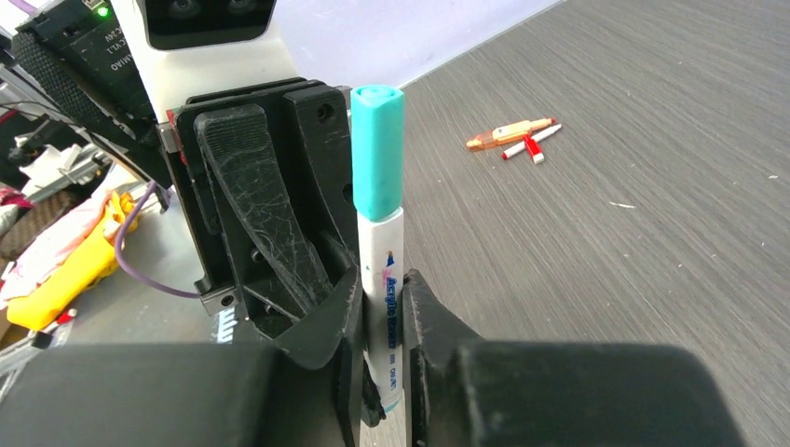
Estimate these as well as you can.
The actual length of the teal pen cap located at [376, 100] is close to 3.2 cm.
